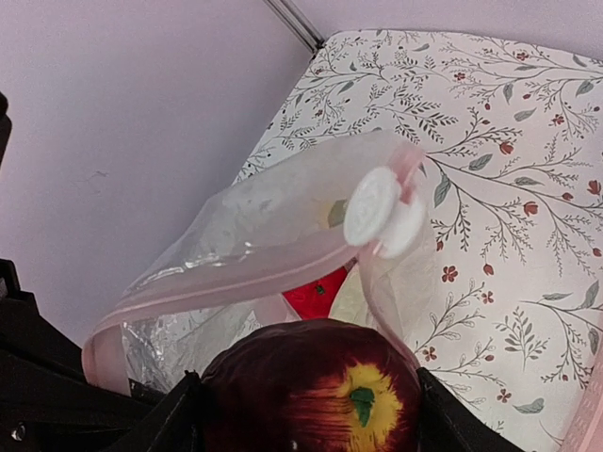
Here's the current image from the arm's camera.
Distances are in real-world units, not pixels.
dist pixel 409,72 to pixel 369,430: 45.4 centimetres
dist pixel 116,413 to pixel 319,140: 43.3 centimetres
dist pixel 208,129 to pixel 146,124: 11.4 centimetres
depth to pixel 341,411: 6.3 centimetres
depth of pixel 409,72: 40.6 centimetres
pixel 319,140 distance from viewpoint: 46.1 centimetres
